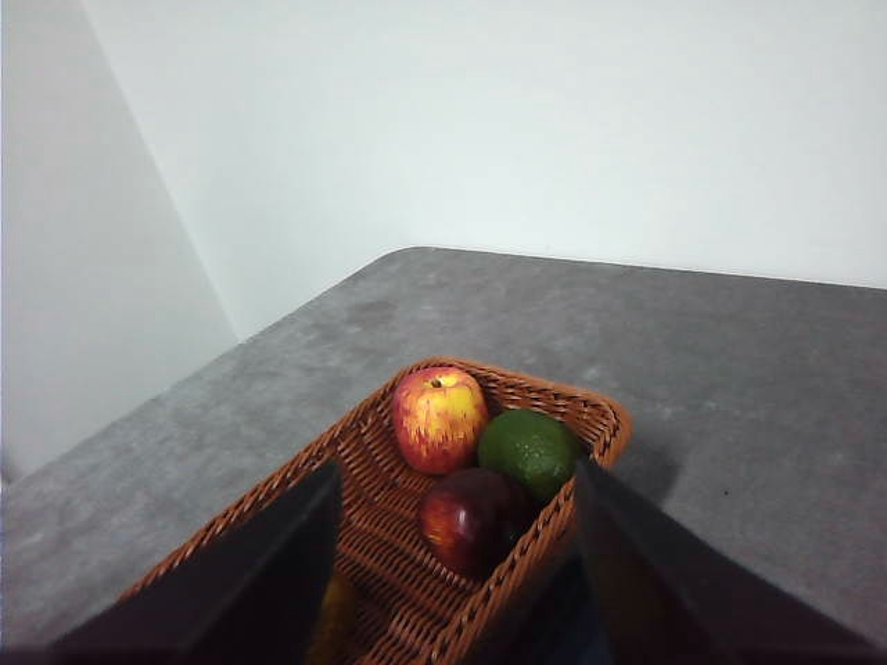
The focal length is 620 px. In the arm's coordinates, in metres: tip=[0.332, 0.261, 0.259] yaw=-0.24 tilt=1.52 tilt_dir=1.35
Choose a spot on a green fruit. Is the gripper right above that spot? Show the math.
Green fruit: at (524, 444)
Spot straight below the gripper: below the image
Error right in the image ≈ 0.003 m
Error up in the image ≈ 0.221 m
Image right, in the arm's axes = (cos(yaw), sin(yaw)) = (cos(-0.24), sin(-0.24)) = (0.971, -0.238)
Image up, in the arm's axes = (-sin(yaw), cos(yaw)) = (0.238, 0.971)
Move = error right * image right + error up * image up = 0.003 * (0.971, -0.238) + 0.221 * (0.238, 0.971) = (0.056, 0.214) m
New position = tip + move = (0.332, 0.261) + (0.056, 0.214) = (0.388, 0.475) m
Length of the move = sqrt(0.056^2 + 0.214^2) = 0.221 m
Lined up (within 0.02 m)? 0.221 >= 0.02, so no
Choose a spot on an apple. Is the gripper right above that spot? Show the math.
Apple: at (476, 513)
Spot straight below the gripper: below the image
Error right in the image ≈ -0.030 m
Error up in the image ≈ 0.171 m
Image right, in the arm's axes = (cos(yaw), sin(yaw)) = (cos(-0.24), sin(-0.24)) = (0.971, -0.238)
Image up, in the arm's axes = (-sin(yaw), cos(yaw)) = (0.238, 0.971)
Move = error right * image right + error up * image up = -0.030 * (0.971, -0.238) + 0.171 * (0.238, 0.971) = (0.012, 0.173) m
New position = tip + move = (0.332, 0.261) + (0.012, 0.173) = (0.344, 0.434) m
Length of the move = sqrt(0.012^2 + 0.173^2) = 0.173 m
Lined up (within 0.02 m)? 0.173 >= 0.02, so no
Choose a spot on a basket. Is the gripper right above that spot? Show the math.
Basket: at (426, 615)
Spot straight below the gripper: below the image
Error right in the image ≈ -0.074 m
Error up in the image ≈ 0.158 m
Image right, in the arm's axes = (cos(yaw), sin(yaw)) = (cos(-0.24), sin(-0.24)) = (0.971, -0.238)
Image up, in the arm's axes = (-sin(yaw), cos(yaw)) = (0.238, 0.971)
Move = error right * image right + error up * image up = -0.074 * (0.971, -0.238) + 0.158 * (0.238, 0.971) = (-0.034, 0.171) m
New position = tip + move = (0.332, 0.261) + (-0.034, 0.171) = (0.298, 0.432) m
Length of the move = sqrt((-0.034)^2 + 0.171^2) = 0.174 m
Lined up (within 0.02 m)? 0.174 >= 0.02, so no
